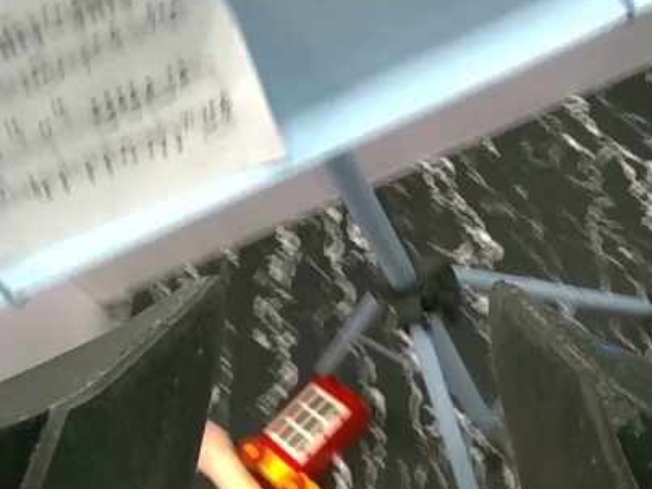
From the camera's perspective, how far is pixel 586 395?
0.278 ft

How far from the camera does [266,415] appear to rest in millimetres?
748

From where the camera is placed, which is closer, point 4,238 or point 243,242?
point 4,238

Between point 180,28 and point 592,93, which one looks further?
point 592,93

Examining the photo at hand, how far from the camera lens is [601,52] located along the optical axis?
0.839 metres

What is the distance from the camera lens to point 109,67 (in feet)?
0.840

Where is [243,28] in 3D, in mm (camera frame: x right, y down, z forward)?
(-34, -89, 258)

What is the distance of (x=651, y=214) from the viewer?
0.700m

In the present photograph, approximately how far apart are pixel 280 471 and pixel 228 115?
0.466 meters

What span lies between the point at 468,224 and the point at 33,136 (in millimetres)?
619

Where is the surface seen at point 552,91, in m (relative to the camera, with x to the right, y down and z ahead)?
(0.321, -0.216, 0.870)

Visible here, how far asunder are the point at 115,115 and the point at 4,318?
64.3cm

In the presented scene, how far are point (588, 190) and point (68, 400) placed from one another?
0.771m

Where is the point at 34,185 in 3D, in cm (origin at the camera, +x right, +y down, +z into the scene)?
(-12.6, -2.6, 28.0)

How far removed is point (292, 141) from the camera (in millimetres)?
273

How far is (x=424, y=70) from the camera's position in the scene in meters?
0.270

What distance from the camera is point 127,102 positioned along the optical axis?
26.3cm

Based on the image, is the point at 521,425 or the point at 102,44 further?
the point at 102,44

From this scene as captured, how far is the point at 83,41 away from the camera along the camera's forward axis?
0.250 metres

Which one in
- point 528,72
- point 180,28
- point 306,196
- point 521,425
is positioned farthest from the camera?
point 306,196

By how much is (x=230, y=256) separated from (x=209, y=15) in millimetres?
727

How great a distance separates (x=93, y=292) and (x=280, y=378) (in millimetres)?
395

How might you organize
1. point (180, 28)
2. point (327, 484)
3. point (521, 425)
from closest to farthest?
point (521, 425) → point (180, 28) → point (327, 484)
